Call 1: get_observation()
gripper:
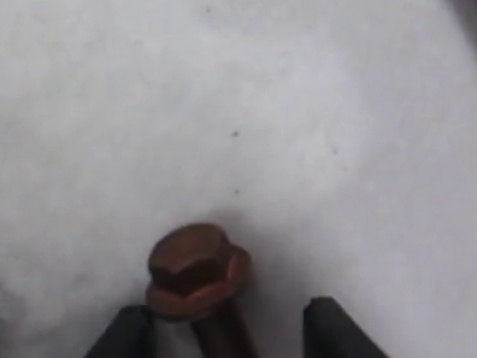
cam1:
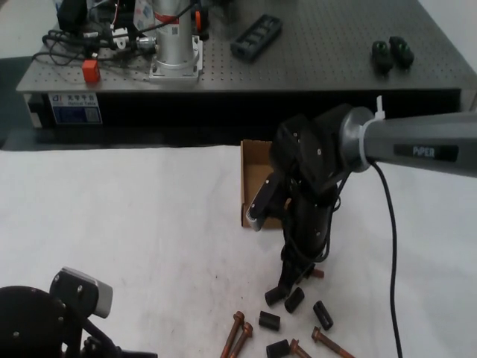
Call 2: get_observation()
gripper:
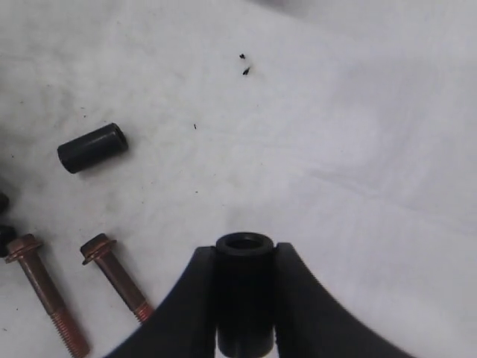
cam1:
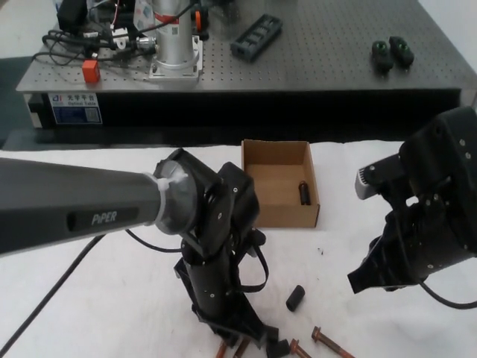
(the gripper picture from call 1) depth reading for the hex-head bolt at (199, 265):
4.0in
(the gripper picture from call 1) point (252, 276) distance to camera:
4.6in
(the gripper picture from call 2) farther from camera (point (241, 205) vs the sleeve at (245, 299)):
Point (241, 205)
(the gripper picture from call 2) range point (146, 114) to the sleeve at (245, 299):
5.6in
